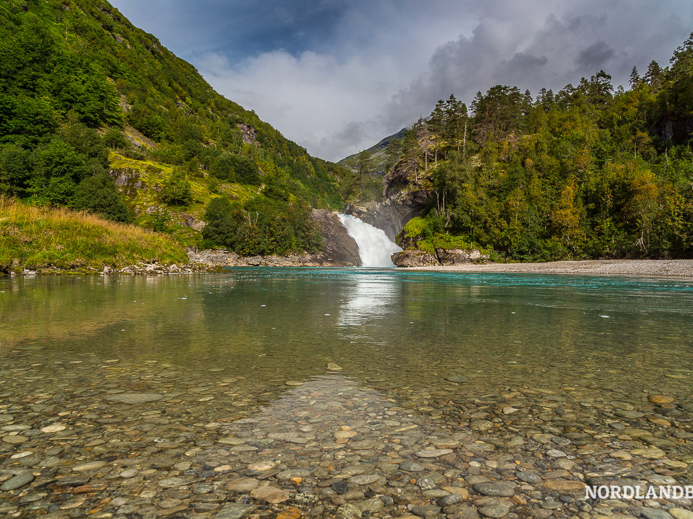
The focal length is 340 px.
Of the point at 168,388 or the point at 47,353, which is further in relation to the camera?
the point at 47,353

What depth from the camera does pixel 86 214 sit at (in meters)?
29.9

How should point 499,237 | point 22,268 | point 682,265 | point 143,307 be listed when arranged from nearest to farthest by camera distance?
point 143,307 → point 22,268 → point 682,265 → point 499,237

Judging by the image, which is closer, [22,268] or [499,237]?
[22,268]

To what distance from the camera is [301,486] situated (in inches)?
75.0

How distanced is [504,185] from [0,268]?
67251mm

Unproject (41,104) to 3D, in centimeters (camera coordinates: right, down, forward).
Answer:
(-5120, -2624, 6020)

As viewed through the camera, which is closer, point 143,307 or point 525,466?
point 525,466

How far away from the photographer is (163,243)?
32650mm

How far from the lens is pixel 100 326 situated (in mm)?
6784

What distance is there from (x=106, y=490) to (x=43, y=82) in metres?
96.9

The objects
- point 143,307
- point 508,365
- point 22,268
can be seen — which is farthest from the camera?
point 22,268

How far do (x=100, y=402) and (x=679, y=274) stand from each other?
130 feet

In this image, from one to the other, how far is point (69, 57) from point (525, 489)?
11111 centimetres

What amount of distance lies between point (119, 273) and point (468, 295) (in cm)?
2452

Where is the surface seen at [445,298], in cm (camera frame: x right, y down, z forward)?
(392, 151, 1319)

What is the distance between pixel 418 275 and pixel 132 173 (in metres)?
64.2

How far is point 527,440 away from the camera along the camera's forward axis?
2424mm

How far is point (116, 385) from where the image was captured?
3602mm

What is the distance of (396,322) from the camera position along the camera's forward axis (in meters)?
7.69

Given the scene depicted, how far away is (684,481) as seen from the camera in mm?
1886

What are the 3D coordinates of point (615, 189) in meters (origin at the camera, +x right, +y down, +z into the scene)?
(40.31, -10.52, 49.37)

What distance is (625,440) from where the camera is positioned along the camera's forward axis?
2.39 m
